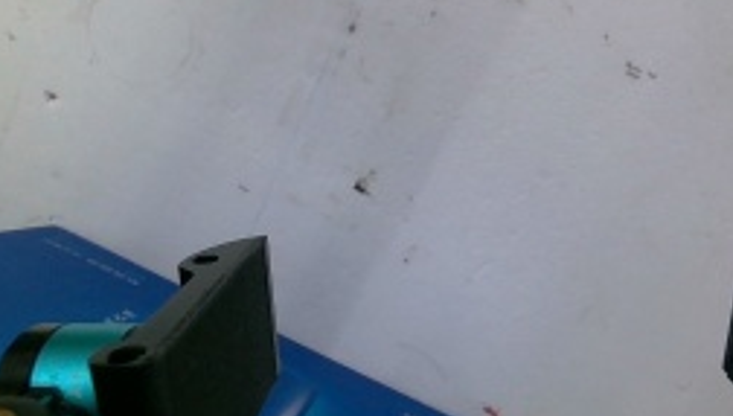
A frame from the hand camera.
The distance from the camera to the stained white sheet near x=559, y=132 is 30 centimetres.
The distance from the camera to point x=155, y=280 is 32 centimetres.
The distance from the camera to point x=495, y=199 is 31 centimetres.
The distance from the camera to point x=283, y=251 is 32 centimetres.
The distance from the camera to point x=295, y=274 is 32 centimetres.
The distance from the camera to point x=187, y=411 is 8 centimetres.
